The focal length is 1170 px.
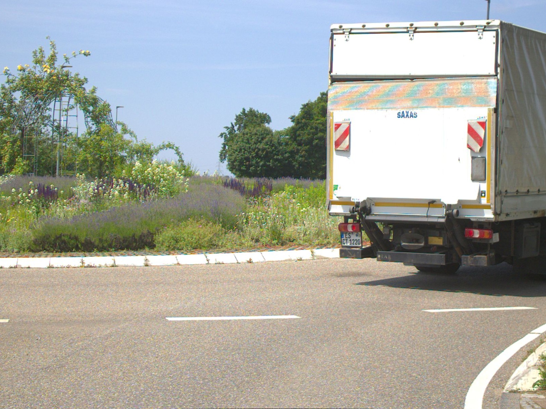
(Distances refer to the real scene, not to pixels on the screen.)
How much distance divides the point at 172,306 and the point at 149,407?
606 cm

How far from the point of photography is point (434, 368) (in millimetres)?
9637

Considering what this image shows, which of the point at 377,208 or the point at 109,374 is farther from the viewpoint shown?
the point at 377,208

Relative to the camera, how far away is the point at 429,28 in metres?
15.3

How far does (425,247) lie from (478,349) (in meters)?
4.80

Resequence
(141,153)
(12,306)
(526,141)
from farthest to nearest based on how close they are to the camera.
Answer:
(141,153), (526,141), (12,306)

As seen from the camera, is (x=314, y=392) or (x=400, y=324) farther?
(x=400, y=324)

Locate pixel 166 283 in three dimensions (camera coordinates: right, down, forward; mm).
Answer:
(-1505, 1111, 16521)

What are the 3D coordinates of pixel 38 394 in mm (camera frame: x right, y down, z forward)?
(-1645, 1327, 8201)

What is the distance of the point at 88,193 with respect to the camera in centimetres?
2338

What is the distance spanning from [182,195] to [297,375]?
16234 millimetres

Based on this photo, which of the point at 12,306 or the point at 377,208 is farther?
the point at 377,208

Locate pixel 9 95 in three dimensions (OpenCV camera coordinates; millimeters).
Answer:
(-6623, -2737, 29411)

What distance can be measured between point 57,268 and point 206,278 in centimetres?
278

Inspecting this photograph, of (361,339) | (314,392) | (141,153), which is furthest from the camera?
(141,153)

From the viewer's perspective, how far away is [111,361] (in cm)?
971

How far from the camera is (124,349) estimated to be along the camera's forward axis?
34.0 ft

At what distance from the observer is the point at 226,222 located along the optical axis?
21552mm

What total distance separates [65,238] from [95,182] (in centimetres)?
400

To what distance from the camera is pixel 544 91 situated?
1582 centimetres

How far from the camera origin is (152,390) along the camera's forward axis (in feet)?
27.6

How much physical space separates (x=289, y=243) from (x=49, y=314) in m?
8.82

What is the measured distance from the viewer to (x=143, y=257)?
1901cm
